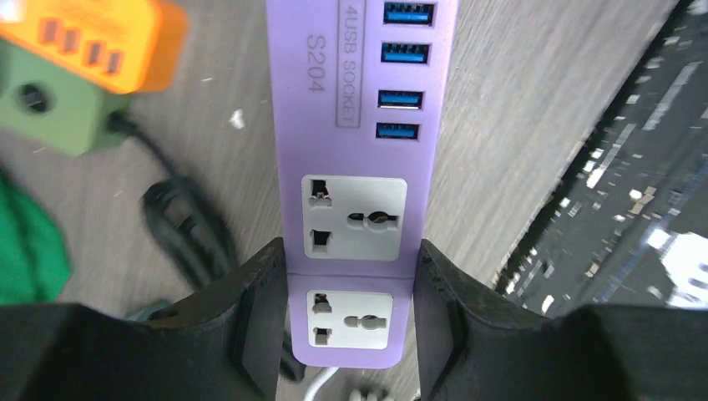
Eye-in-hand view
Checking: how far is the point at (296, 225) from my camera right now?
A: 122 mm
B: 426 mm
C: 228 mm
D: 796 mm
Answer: A
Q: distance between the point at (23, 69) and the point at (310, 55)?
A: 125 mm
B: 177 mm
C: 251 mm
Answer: B
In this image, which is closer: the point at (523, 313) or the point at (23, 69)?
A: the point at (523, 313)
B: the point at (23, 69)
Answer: A
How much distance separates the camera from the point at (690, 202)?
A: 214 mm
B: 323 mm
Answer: A
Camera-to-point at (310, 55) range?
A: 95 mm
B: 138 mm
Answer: A
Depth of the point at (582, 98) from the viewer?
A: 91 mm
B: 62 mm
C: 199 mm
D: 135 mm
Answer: C
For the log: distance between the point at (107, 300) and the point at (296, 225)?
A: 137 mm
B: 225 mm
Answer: B
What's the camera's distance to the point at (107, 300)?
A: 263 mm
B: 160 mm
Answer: A
